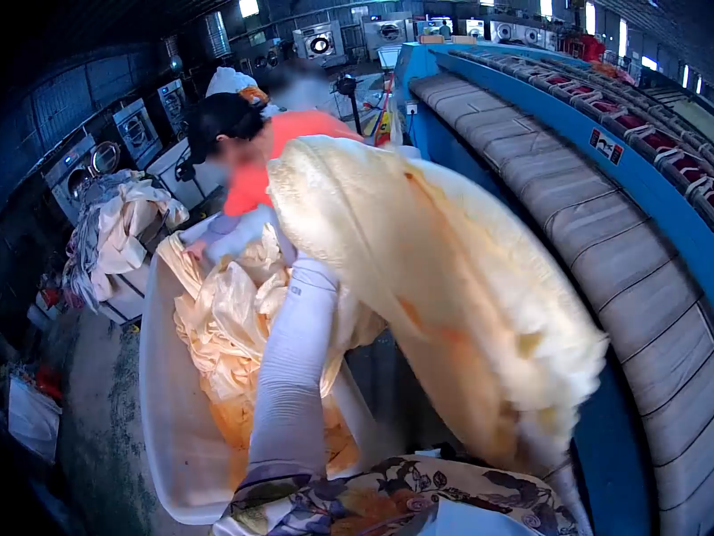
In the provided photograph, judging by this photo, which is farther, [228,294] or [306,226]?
[228,294]

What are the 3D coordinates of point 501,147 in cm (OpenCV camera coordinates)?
(54.6, -47.0, 87.5)

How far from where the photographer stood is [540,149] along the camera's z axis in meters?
0.78

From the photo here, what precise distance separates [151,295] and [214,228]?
431mm

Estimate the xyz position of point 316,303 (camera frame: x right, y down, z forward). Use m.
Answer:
(-0.049, 0.043, 0.325)

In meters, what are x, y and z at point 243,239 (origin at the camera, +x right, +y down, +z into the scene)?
(-0.546, -0.131, 1.223)

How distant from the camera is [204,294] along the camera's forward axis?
3.446ft

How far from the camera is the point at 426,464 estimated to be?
0.25 meters

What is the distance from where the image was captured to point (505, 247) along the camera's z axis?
0.27m

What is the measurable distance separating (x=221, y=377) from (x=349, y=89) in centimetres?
197.9

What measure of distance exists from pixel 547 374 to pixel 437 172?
33.0cm

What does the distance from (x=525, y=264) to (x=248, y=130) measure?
0.73 metres

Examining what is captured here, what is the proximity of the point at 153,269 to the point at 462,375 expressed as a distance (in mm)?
1337

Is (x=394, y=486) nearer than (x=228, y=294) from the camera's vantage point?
Yes

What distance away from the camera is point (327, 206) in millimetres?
266

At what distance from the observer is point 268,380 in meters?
0.30

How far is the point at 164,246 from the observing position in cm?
111.6

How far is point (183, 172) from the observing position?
65.8 cm

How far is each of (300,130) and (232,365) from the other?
873mm

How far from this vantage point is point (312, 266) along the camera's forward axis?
0.34 meters
